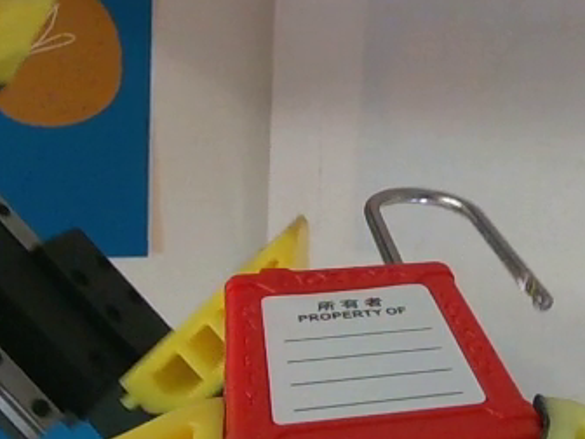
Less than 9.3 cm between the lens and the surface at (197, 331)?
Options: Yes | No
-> No
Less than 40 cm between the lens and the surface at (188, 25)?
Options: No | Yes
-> No
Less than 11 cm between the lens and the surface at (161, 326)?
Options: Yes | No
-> No
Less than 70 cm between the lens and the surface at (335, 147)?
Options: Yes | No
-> Yes
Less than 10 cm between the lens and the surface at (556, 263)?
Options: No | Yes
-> No
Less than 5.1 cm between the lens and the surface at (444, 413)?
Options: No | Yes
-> No
